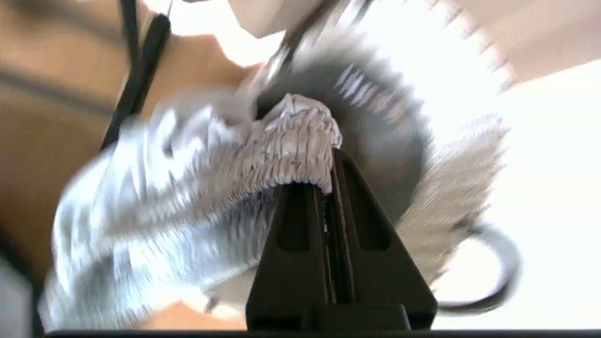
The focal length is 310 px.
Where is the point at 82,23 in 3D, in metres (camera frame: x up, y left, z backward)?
(0.275, 0.404, -0.560)

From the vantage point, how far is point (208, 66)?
65.4cm

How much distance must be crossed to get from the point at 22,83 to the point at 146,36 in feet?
0.741

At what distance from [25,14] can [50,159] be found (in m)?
0.254

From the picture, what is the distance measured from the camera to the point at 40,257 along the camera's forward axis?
20.63 inches

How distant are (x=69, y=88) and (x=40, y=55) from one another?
69 mm

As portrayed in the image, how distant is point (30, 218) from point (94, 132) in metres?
0.176

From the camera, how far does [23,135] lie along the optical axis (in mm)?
519

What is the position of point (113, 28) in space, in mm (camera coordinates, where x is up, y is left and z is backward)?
(273, 358, -580)

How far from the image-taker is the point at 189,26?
650 millimetres

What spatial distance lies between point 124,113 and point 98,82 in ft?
0.233

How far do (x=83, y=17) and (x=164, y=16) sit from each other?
5.61 inches

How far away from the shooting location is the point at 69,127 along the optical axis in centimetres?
54.7

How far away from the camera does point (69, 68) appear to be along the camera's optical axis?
55.0 cm

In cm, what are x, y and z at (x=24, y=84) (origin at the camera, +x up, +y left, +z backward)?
(15.0, 47.7, -52.4)

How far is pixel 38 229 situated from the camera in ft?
1.716

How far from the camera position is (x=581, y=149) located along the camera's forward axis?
607mm

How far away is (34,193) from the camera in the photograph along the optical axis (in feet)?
1.712
